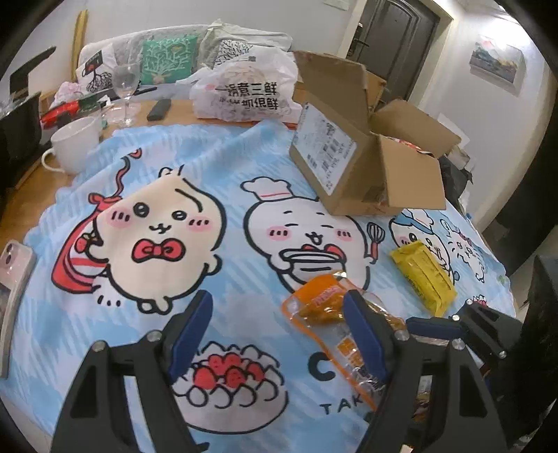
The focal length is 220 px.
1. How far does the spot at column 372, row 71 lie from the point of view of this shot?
57.1 in from the camera.
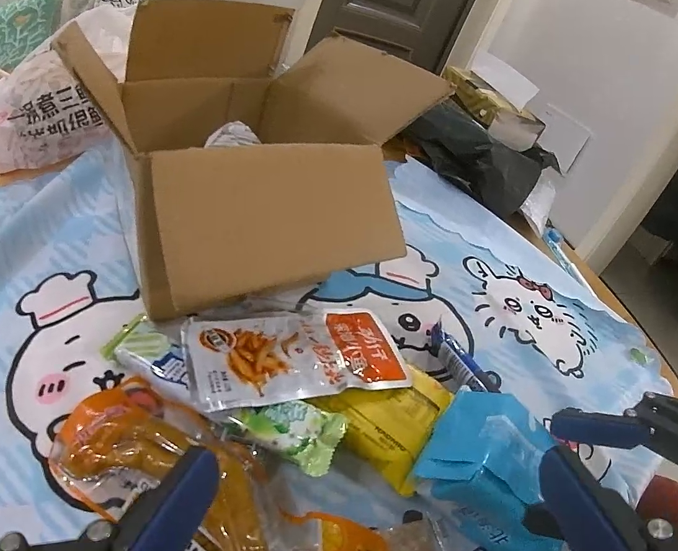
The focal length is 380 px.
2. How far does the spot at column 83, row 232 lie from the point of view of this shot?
10.4 in from the camera.
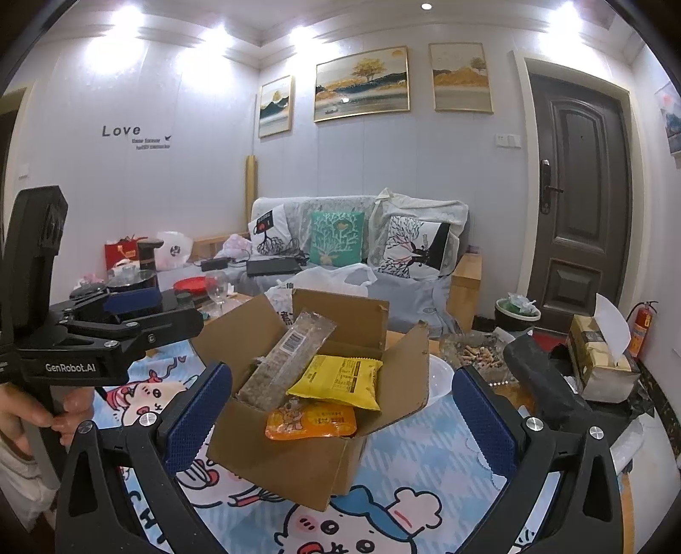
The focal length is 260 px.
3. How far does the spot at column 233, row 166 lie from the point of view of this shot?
81.3 in from the camera.
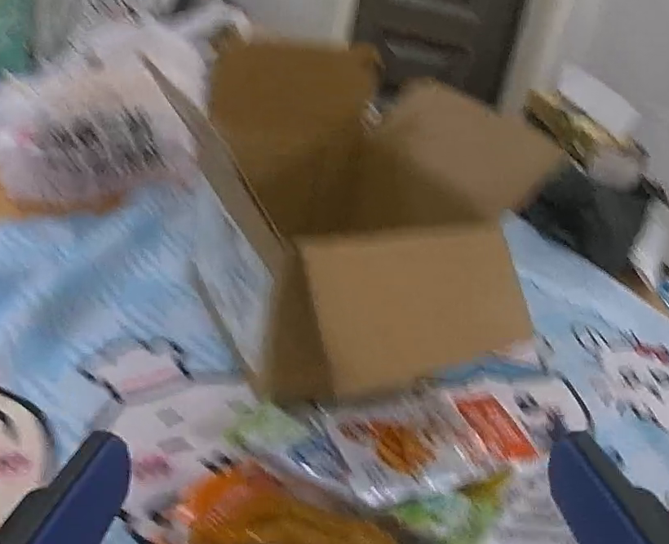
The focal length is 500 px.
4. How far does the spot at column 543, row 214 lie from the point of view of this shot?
20.9 in from the camera.
